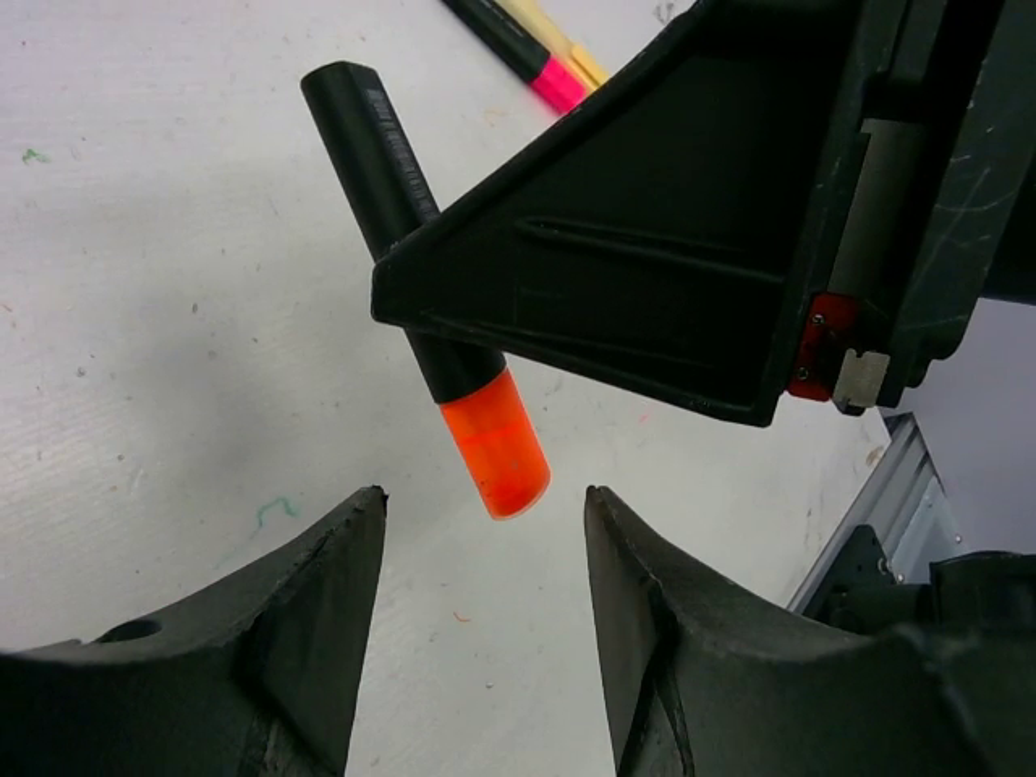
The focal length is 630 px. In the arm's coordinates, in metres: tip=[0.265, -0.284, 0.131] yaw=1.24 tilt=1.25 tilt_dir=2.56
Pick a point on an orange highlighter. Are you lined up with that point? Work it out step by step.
Orange highlighter: pixel (470, 379)
Where the gripper would land if lowered straight down: (493, 497)
Gap right in the picture ~ -0.014 m
Gap up in the picture ~ 0.024 m
Picture right, in the arm's axes = (cos(yaw), sin(yaw)) = (cos(1.24), sin(1.24)) = (0.325, 0.946)
Picture up, in the arm's axes = (-sin(yaw), cos(yaw)) = (-0.946, 0.325)
Move = gap right * picture right + gap up * picture up = -0.014 * (0.325, 0.946) + 0.024 * (-0.946, 0.325) = (-0.027, -0.005) m
Target = tip + move = (0.265, -0.284) + (-0.027, -0.005) = (0.238, -0.289) m
Distance to move = sqrt((-0.027)**2 + (-0.005)**2) = 0.027 m
Lined up (within 0.02 m)? 0.027 >= 0.02, so no
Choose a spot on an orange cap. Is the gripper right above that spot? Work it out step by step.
Orange cap: pixel (491, 428)
Where the gripper would land if lowered straight down: (493, 497)
Gap right in the picture ~ -0.007 m
Gap up in the picture ~ 0.014 m
Picture right, in the arm's axes = (cos(yaw), sin(yaw)) = (cos(1.24), sin(1.24)) = (0.325, 0.946)
Picture up, in the arm's axes = (-sin(yaw), cos(yaw)) = (-0.946, 0.325)
Move = gap right * picture right + gap up * picture up = -0.007 * (0.325, 0.946) + 0.014 * (-0.946, 0.325) = (-0.016, -0.002) m
Target = tip + move = (0.265, -0.284) + (-0.016, -0.002) = (0.249, -0.286) m
Distance to move = sqrt((-0.016)**2 + (-0.002)**2) = 0.016 m
Lined up (within 0.02 m)? 0.016 < 0.02, so yes
